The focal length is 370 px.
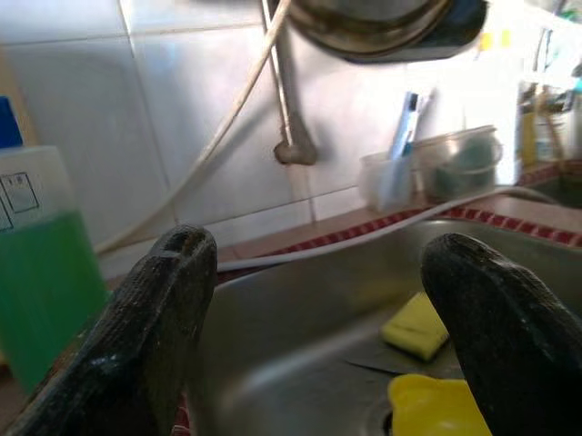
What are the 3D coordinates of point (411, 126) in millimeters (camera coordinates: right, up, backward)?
(153, 120, -481)

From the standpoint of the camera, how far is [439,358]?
1.482ft

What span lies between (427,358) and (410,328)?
0.136ft

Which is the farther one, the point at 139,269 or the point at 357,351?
the point at 357,351

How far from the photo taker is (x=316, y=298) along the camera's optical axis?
461 millimetres

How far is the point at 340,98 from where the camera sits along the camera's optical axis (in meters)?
0.51

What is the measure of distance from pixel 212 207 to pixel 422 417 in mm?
327

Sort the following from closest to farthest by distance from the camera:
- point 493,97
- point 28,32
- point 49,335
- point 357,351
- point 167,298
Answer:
point 167,298, point 49,335, point 28,32, point 357,351, point 493,97

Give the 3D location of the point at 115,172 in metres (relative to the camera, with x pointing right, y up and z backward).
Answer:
(-0.207, 0.053, -0.420)

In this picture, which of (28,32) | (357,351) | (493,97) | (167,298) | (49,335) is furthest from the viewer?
(493,97)

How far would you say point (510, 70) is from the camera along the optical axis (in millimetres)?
505

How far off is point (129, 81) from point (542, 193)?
0.64 m

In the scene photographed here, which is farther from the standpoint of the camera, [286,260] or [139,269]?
[286,260]

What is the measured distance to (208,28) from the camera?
43.3 cm

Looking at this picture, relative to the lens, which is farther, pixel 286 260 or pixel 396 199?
pixel 396 199

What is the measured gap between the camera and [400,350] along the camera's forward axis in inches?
18.62

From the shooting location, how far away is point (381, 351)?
1.560 feet

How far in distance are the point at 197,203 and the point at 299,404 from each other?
0.27 m

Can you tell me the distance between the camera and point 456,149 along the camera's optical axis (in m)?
0.48

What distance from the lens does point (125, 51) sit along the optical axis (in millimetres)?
403

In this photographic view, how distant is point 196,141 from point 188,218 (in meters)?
0.10

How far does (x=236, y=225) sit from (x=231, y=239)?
20mm

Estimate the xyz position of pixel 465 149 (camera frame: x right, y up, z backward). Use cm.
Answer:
(22.5, 9.1, -48.2)
